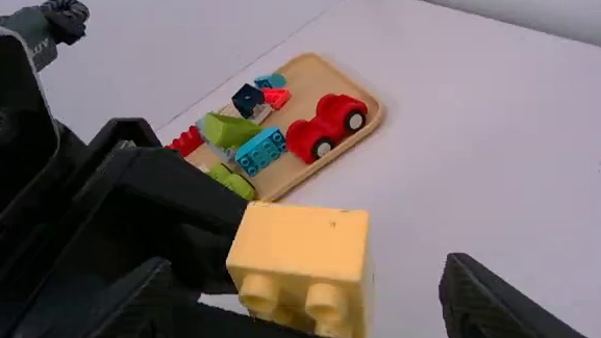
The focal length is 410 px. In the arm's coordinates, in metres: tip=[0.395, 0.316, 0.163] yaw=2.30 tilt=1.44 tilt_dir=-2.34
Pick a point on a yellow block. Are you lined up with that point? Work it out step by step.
Yellow block: at (302, 245)
Where the gripper would land, going straight down: (309, 278)
Error right in the picture ~ 0.000 m
Error up in the picture ~ 0.005 m
Picture right, in the arm's axes = (cos(yaw), sin(yaw)) = (cos(2.30), sin(2.30)) = (-0.666, 0.746)
Picture up, in the arm's axes = (-sin(yaw), cos(yaw)) = (-0.746, -0.666)
Move = error right * picture right + error up * picture up = 0.000 * (-0.666, 0.746) + 0.005 * (-0.746, -0.666) = (-0.004, -0.003) m
New position = tip + move = (0.395, 0.316) + (-0.004, -0.003) = (0.391, 0.313) m
Length of the move = sqrt((-0.004)**2 + (-0.003)**2) = 0.005 m
Lined up (within 0.02 m)? 0.005 < 0.02, so yes
